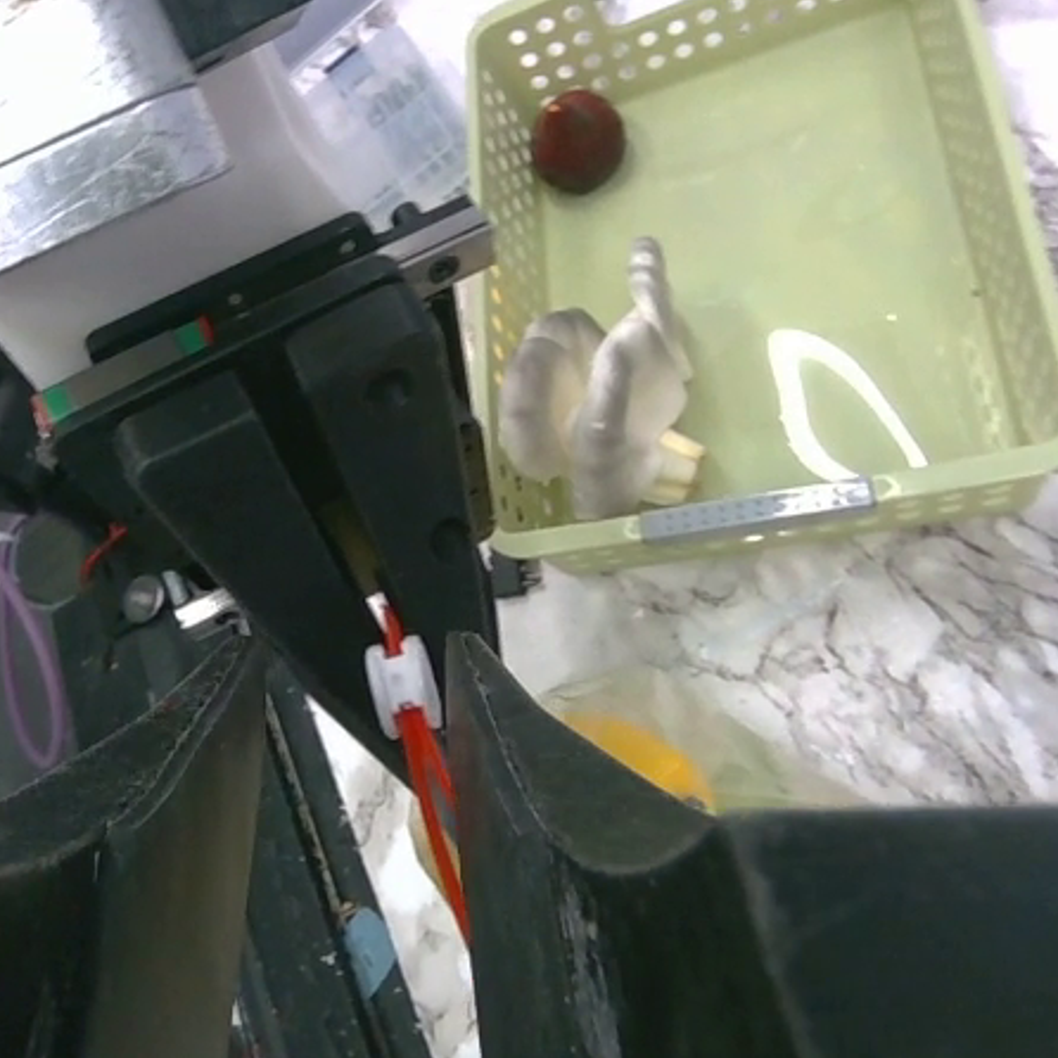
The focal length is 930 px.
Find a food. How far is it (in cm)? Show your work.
Pixel: (577, 131)
Opposite edges: (543, 177), (613, 107)
Size in pixels = sqrt((613 - 543)^2 + (177 - 107)^2) = 99 px
True size ≈ 4.8 cm
Distance = focal length * true size / size in pixels = 930 * 4.8 / 99 = 45.1 cm
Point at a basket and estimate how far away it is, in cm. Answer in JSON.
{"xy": [824, 171], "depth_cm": 44.4}
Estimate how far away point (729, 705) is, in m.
0.391
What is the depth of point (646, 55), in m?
0.482
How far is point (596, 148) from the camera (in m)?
0.474
